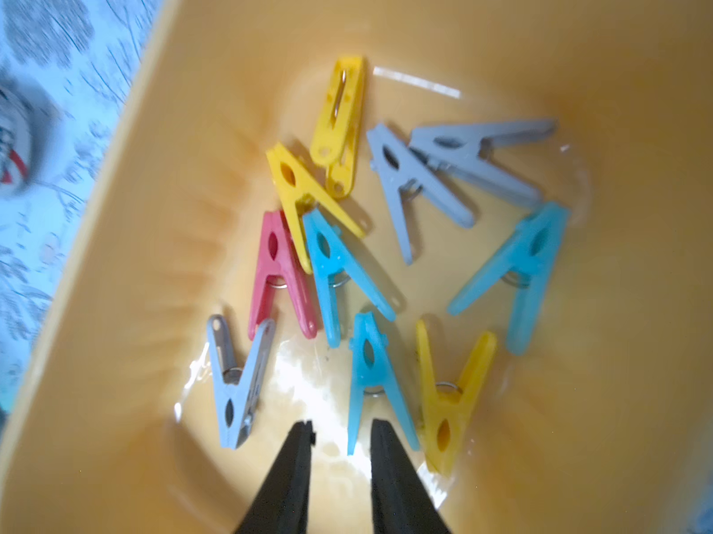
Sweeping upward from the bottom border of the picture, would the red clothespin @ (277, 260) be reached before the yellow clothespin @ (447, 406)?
no
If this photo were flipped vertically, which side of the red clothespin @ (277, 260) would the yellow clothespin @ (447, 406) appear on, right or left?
right
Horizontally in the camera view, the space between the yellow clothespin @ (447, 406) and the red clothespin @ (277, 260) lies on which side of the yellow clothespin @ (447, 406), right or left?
left
